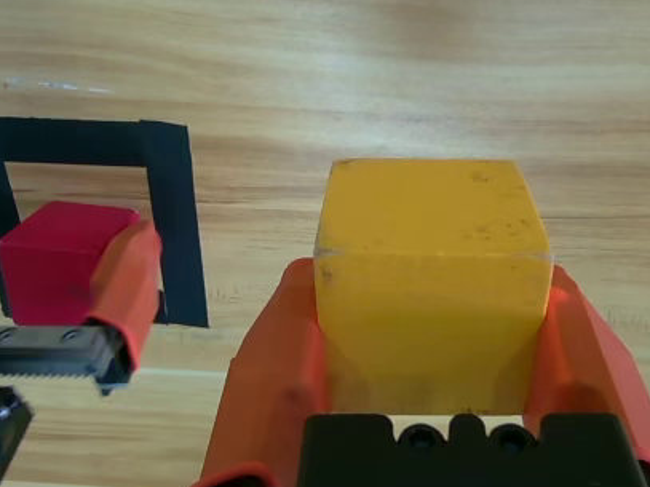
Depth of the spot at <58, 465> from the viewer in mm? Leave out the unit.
376
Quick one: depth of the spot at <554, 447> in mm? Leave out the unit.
75
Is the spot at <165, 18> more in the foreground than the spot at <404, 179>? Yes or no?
no
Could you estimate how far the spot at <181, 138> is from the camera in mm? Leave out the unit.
269
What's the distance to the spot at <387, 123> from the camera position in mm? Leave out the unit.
254
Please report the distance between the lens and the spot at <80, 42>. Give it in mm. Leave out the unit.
256
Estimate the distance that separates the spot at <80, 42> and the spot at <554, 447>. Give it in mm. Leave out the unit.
242
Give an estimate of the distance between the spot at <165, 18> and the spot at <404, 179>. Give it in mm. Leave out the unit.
155
